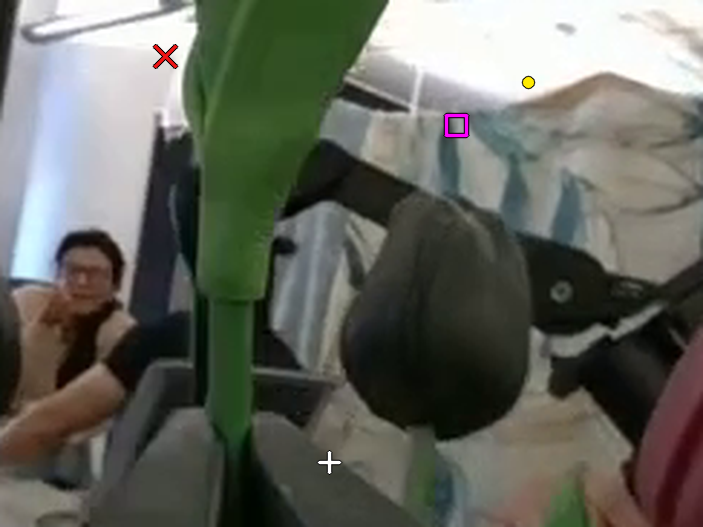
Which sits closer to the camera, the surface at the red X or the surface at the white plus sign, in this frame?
the surface at the white plus sign
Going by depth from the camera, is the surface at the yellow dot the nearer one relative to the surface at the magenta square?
no
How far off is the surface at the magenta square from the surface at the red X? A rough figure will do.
6 feet
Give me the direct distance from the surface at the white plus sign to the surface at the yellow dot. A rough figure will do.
13 feet
